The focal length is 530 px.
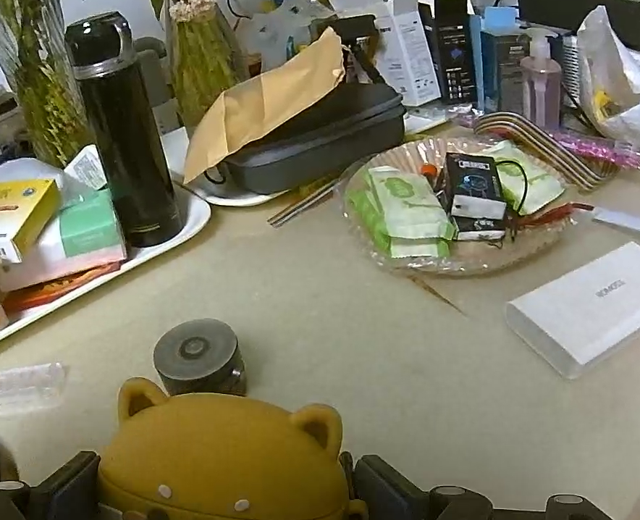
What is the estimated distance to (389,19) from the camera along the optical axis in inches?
26.61

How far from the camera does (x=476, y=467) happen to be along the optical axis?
0.986 ft

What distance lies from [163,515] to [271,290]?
1.212 feet

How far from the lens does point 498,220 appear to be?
0.477 m

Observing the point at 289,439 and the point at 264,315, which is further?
the point at 264,315

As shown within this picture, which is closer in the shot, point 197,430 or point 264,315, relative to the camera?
point 197,430

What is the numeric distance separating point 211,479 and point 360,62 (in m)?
0.711

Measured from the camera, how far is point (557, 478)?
0.939 feet

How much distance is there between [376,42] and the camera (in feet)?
2.319

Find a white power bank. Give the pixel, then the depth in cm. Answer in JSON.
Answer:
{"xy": [600, 308], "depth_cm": 36.5}

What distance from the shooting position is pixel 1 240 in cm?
42.3

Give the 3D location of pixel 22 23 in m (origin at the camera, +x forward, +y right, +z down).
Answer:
(0.484, -0.305, -0.270)

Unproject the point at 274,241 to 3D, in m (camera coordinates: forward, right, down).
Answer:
(0.525, -0.043, -0.018)

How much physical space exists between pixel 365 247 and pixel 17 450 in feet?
1.129

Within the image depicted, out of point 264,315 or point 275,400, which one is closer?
point 275,400

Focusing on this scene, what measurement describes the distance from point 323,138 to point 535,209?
0.222 metres

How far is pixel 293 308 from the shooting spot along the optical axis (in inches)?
17.35

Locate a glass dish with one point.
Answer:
(455, 258)

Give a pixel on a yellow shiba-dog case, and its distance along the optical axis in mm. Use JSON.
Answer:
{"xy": [224, 482], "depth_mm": 101}

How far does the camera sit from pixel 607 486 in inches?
10.85
